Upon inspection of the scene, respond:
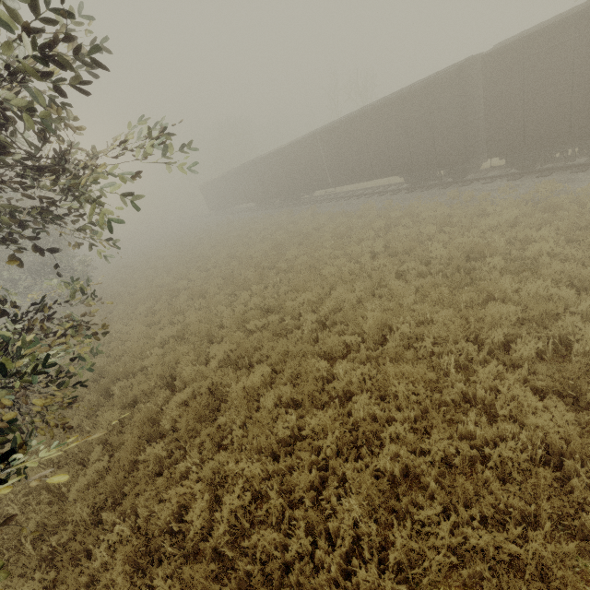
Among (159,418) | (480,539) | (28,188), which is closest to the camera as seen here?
(480,539)

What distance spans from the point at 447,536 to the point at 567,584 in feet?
3.32

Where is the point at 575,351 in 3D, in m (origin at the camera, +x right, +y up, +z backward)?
(4.65, -0.94, -4.89)

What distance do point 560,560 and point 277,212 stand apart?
88.6ft

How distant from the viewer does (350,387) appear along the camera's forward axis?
5.78 m

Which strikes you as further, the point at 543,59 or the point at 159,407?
the point at 543,59

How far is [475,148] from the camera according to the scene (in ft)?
44.1

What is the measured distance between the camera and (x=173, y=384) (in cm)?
860

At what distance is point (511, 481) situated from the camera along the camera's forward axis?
3668mm

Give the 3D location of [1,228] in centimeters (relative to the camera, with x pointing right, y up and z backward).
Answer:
(-480, 109, -482)

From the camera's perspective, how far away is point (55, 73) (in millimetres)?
2988

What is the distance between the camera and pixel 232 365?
321 inches

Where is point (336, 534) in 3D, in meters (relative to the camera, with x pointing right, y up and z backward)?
(0.53, -3.11, -3.83)

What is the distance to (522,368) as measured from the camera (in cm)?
500

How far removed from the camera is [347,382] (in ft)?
19.5

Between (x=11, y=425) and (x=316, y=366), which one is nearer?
(x=11, y=425)

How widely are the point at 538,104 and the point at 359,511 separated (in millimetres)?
13861

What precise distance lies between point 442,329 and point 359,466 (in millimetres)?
3420

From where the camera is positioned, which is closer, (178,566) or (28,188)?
(178,566)

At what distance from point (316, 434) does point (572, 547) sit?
346cm

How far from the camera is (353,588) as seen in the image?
3.30 m

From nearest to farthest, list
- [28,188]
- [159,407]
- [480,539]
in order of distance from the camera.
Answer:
[480,539]
[28,188]
[159,407]

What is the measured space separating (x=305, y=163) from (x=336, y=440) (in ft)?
68.0
